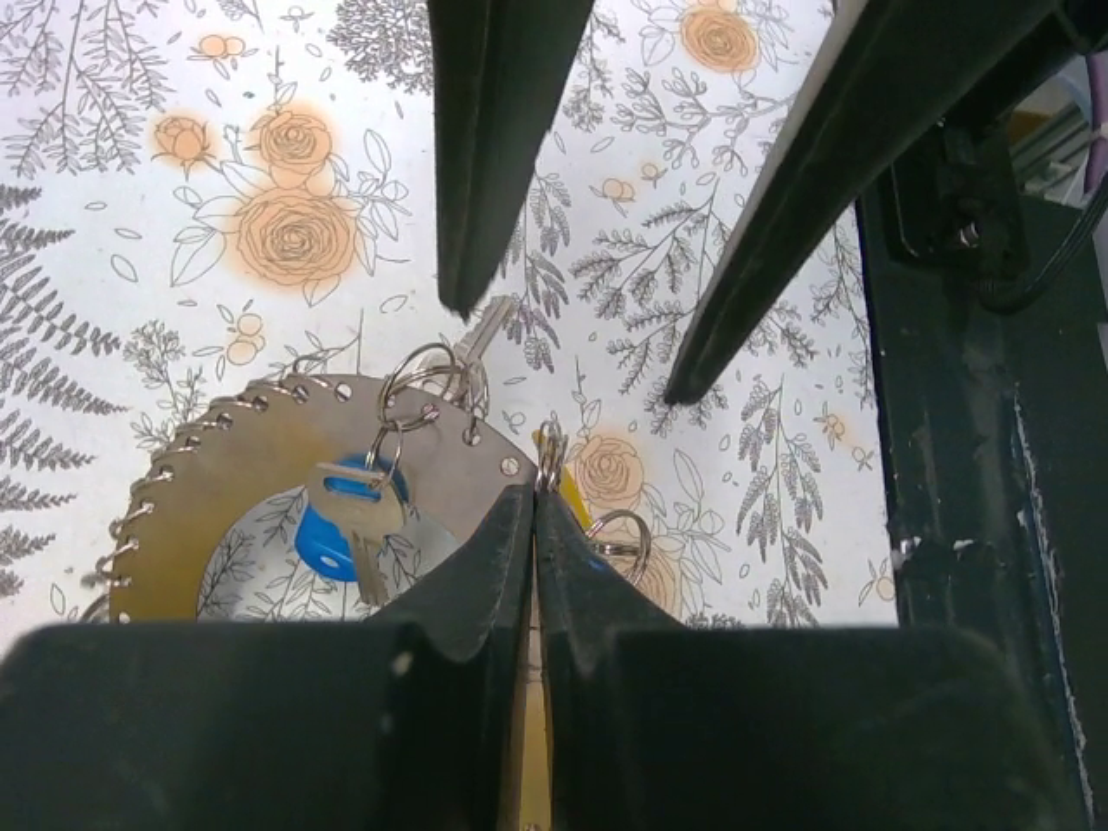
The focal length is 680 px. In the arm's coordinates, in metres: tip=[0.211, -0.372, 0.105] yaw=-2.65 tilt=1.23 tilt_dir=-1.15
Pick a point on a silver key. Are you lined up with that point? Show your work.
Silver key: at (364, 520)
Spot straight below the gripper: (484, 558)
Gap right in the picture ≈ -0.038 m
Gap up in the picture ≈ 0.002 m
Picture right, in the arm's axes = (cos(yaw), sin(yaw)) = (cos(-2.65), sin(-2.65)) = (-0.882, -0.472)
Picture up, in the arm's axes = (-sin(yaw), cos(yaw)) = (0.472, -0.882)
Move = gap right · picture right + gap up · picture up = -0.038 · (-0.882, -0.472) + 0.002 · (0.472, -0.882) = (0.034, 0.016) m
New position = tip + move = (0.211, -0.372) + (0.034, 0.016) = (0.245, -0.356) m
Length of the move = √(0.034² + 0.016²) = 0.038 m
Lined up (within 0.02 m)? 0.038 ≥ 0.02, so no
